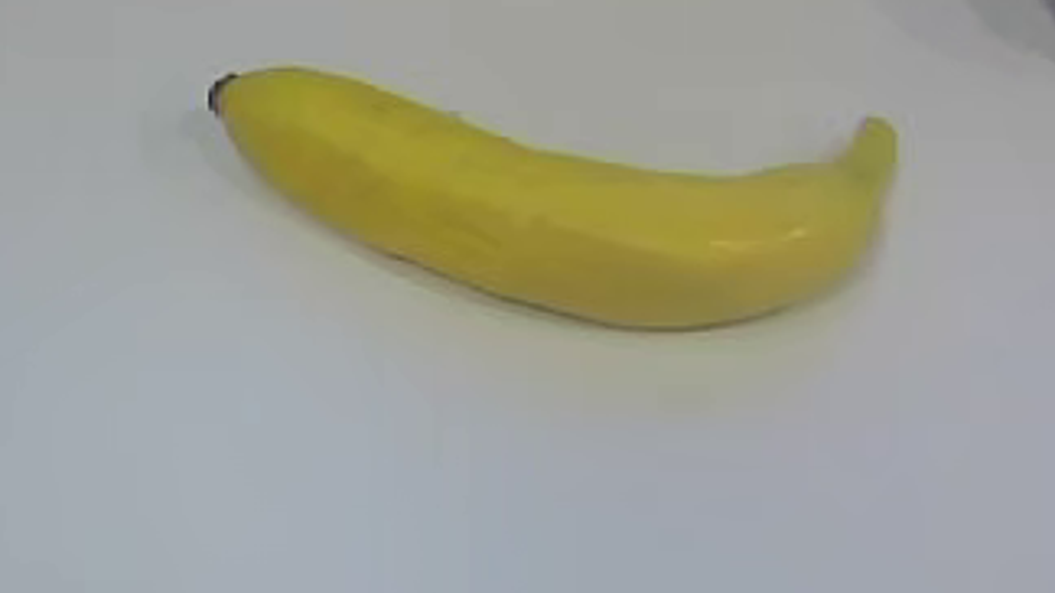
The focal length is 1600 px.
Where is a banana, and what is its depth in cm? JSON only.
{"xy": [545, 200], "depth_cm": 41.4}
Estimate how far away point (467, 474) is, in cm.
40.4
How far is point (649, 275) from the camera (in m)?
0.414
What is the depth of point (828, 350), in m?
0.436
